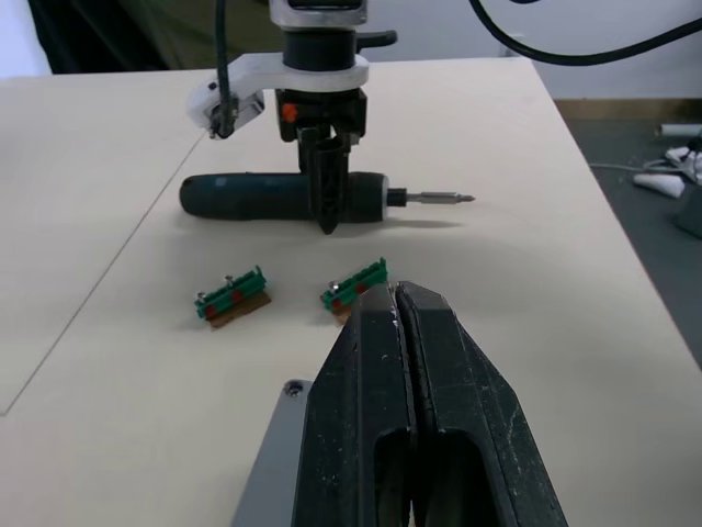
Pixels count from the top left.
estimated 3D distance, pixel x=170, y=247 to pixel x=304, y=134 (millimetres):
153
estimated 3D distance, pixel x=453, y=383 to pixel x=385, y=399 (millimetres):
11
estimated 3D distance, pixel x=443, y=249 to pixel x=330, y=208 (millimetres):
92
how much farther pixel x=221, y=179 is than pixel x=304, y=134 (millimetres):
65
